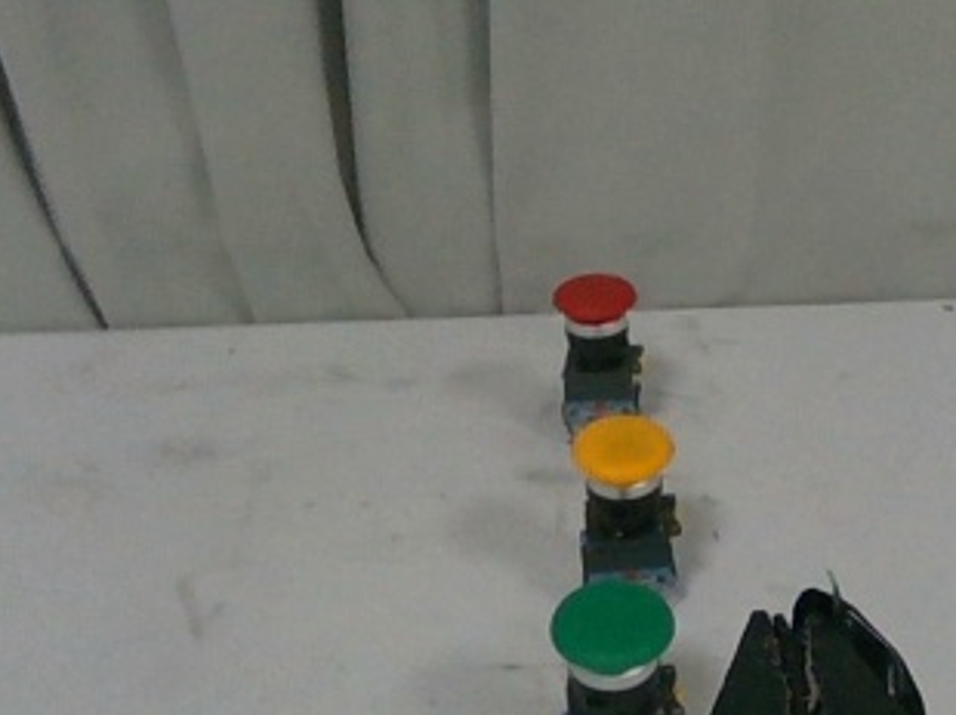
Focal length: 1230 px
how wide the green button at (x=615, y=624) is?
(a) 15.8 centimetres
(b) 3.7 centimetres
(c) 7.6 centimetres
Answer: (b)
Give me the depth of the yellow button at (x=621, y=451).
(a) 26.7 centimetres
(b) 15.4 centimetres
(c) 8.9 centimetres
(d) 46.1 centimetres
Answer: (d)
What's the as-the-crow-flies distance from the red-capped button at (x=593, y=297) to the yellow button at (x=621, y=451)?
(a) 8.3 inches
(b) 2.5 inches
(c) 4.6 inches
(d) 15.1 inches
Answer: (c)
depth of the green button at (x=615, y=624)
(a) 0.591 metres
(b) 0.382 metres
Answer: (b)
